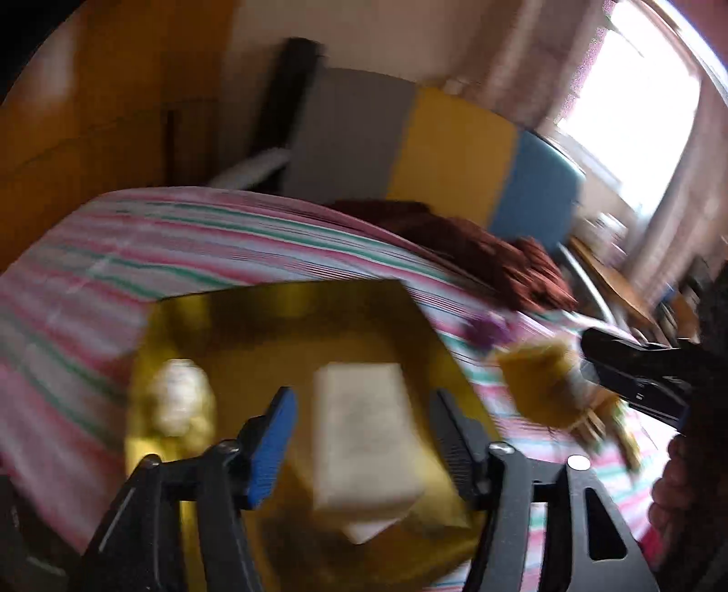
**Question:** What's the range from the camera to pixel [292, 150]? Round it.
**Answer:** 83 cm.

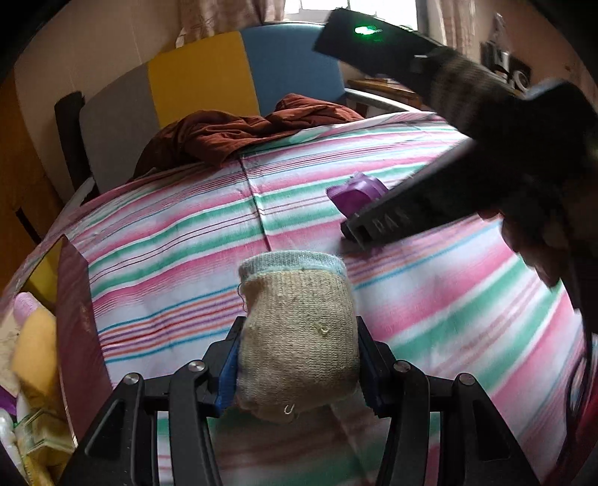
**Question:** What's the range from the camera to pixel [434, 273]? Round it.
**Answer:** 15 cm.

